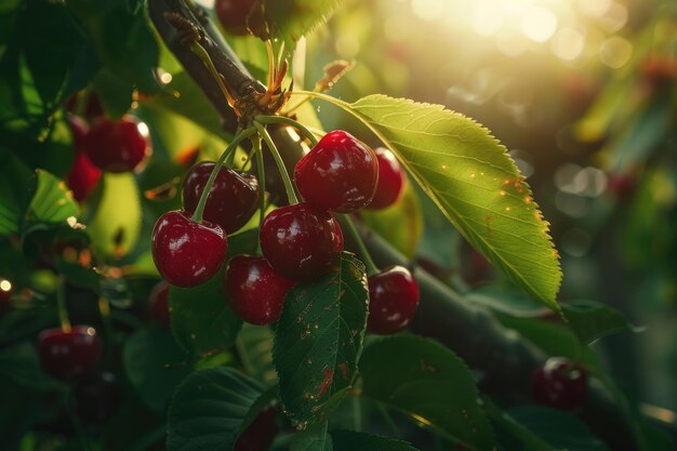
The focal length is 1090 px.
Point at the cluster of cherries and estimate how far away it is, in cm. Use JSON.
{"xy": [287, 233], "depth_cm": 30.3}
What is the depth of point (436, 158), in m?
0.319
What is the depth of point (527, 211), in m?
0.313
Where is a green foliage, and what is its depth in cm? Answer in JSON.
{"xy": [469, 186], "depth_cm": 31.6}
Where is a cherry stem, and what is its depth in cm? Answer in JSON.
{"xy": [216, 169], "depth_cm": 31.3}
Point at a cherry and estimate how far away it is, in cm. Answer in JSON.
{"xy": [337, 173], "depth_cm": 30.5}
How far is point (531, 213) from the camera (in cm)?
31.3
